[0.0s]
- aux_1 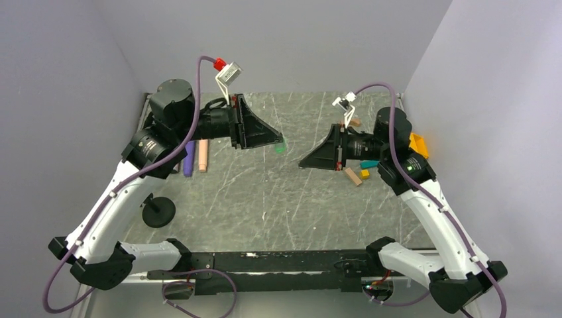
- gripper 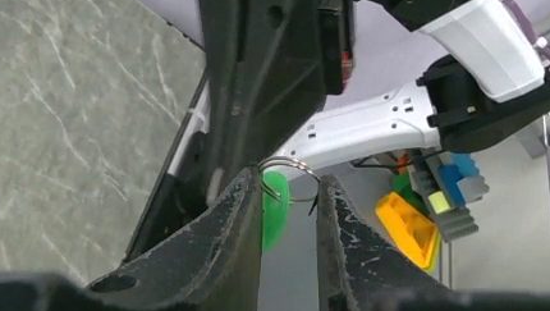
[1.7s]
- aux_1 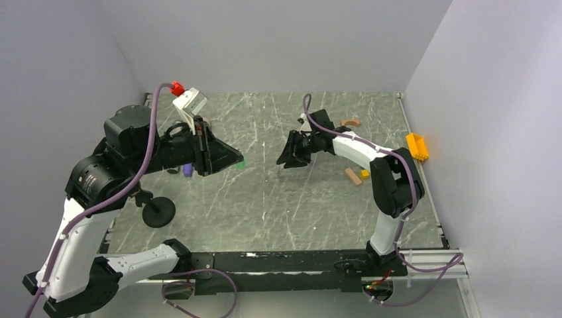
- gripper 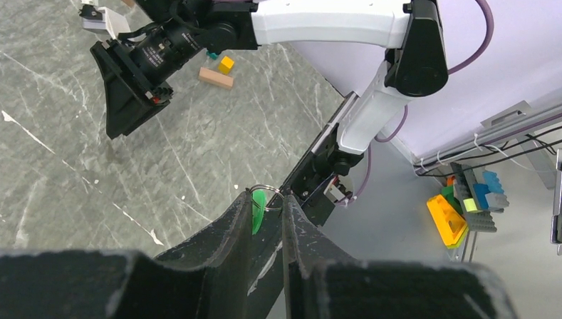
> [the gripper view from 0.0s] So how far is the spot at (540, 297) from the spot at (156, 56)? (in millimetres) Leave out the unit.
779
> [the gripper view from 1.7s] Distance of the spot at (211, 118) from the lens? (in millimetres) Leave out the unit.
649
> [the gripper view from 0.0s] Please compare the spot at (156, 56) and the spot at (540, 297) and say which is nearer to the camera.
spot at (540, 297)
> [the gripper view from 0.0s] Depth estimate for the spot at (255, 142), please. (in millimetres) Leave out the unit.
241
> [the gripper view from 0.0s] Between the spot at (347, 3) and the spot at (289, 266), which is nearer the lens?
spot at (347, 3)
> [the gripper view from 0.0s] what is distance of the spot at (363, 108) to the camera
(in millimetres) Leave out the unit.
560
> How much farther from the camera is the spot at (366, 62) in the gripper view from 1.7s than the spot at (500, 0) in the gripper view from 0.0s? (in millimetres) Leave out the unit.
414
